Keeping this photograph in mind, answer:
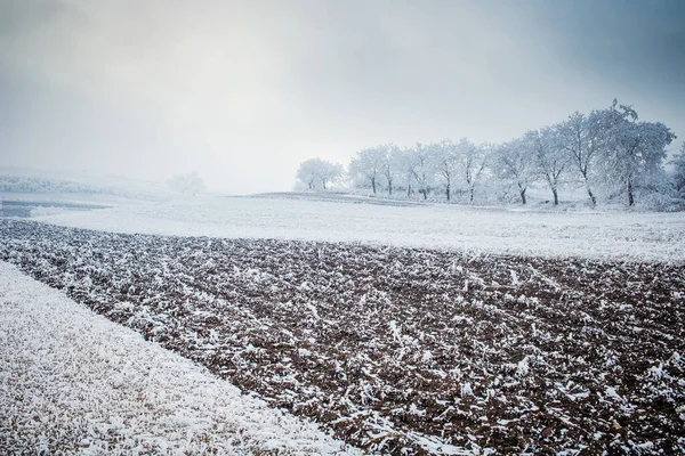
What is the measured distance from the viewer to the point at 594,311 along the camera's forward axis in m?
11.2

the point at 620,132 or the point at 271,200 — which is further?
the point at 271,200

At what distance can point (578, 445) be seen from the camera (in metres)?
5.76

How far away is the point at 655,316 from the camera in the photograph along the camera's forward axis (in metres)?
10.6

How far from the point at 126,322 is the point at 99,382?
3.98 meters

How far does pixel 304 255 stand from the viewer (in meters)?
20.1

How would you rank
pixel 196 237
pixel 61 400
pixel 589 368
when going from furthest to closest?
pixel 196 237, pixel 589 368, pixel 61 400

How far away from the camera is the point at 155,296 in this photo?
1316 cm

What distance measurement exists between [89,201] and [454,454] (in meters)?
94.7

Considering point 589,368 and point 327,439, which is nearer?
point 327,439

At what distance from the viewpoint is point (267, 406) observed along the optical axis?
269 inches

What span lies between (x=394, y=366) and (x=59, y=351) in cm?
937

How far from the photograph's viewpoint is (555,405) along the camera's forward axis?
6.84 meters

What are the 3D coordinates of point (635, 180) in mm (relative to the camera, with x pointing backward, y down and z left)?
(-41250, -6333, -39143)

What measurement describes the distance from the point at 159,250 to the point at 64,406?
56.7 ft

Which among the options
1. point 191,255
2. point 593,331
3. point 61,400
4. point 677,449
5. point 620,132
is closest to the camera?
point 677,449

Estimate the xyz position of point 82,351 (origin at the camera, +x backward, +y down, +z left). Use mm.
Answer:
(-8727, 3503, 7345)

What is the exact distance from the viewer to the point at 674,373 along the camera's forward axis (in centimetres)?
773

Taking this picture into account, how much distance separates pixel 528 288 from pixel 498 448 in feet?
31.0

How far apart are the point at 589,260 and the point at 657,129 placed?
40.2 metres

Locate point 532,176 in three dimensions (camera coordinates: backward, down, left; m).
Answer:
(-56.38, -9.49, -34.73)

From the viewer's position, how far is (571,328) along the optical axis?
1010 cm

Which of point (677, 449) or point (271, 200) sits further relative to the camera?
point (271, 200)
